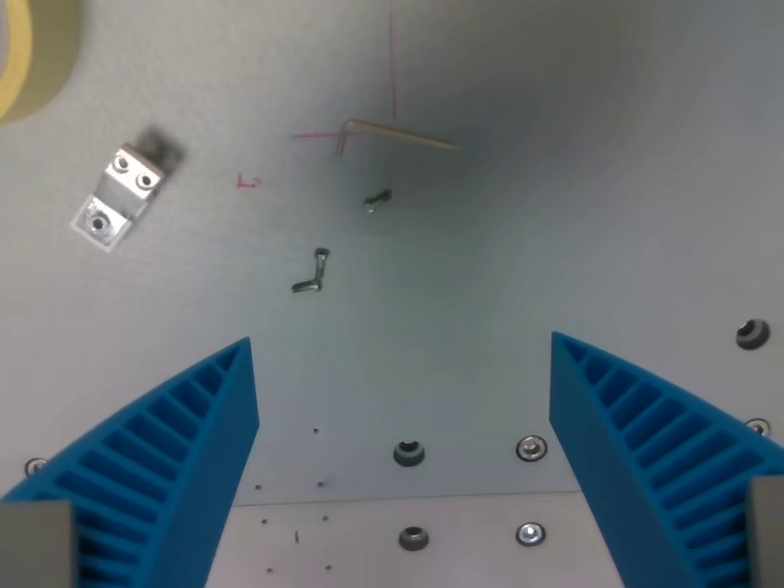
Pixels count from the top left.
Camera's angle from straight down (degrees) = 22
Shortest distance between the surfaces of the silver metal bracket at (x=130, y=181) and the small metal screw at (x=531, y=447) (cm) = 23.7
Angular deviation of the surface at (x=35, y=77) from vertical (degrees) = 1
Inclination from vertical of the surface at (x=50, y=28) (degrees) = 0
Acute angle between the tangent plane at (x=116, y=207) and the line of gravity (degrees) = 77
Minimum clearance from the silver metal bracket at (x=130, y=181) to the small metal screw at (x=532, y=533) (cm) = 27.6
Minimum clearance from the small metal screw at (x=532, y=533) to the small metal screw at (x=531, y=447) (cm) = 4.1
